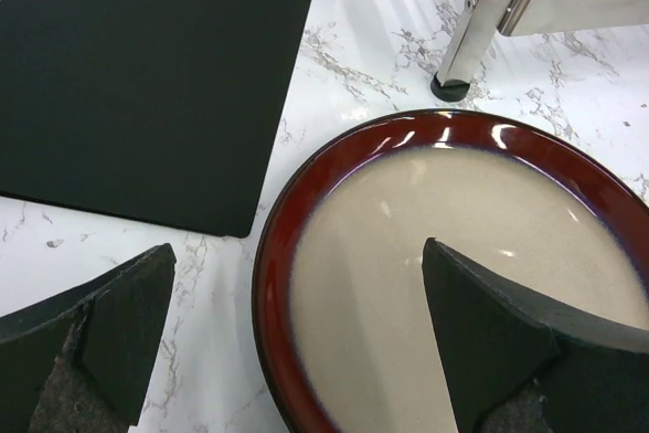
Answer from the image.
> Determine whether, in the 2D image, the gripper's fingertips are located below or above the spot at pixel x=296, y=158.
The gripper's fingertips appear below the spot at pixel x=296, y=158 in the 2D image.
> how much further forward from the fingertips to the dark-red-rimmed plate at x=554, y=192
6.9 centimeters forward.
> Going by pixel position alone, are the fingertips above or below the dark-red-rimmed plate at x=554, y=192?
In the shot, the fingertips are below the dark-red-rimmed plate at x=554, y=192.
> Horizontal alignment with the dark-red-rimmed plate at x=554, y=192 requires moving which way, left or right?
My answer: right.
